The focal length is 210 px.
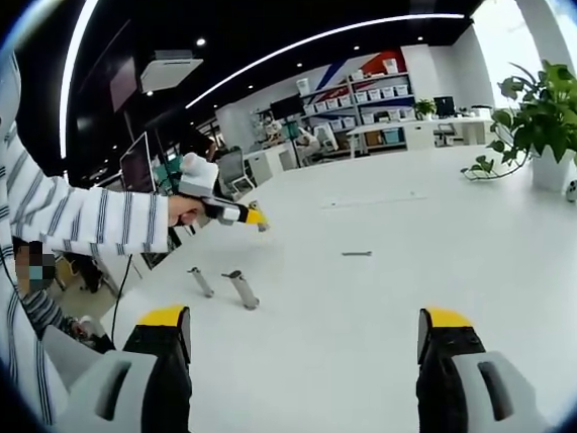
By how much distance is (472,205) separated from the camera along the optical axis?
34.5 cm

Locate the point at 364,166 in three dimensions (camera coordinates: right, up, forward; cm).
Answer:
(32.9, 21.8, 87.6)

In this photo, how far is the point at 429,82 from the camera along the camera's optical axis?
331.9 cm

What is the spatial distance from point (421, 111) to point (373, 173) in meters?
2.663

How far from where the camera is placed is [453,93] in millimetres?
3170

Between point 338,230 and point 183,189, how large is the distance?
1.054ft

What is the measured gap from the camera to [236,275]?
29.1cm

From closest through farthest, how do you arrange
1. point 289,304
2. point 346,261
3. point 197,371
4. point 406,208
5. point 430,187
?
point 197,371 < point 289,304 < point 346,261 < point 406,208 < point 430,187

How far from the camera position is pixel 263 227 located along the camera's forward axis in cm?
44.5

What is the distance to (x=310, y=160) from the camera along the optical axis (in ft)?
14.657

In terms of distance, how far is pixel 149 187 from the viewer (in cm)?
66.8

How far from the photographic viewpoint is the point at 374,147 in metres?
4.447

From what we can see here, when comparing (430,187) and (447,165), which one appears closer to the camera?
(430,187)

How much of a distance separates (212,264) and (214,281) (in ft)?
0.253

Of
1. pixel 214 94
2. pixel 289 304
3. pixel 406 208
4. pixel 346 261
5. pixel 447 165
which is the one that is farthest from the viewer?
pixel 214 94

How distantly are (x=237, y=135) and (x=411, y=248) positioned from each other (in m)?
6.253

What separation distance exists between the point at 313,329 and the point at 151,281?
47.5 centimetres

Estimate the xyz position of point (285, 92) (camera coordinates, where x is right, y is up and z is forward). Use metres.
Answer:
(-0.101, 3.361, 5.135)

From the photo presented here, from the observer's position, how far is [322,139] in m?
4.421

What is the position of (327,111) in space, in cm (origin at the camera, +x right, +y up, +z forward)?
(95.9, 258.3, 478.5)

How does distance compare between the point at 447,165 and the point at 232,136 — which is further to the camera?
the point at 232,136

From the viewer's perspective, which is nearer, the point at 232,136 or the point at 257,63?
the point at 257,63

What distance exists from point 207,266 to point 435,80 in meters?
5.458
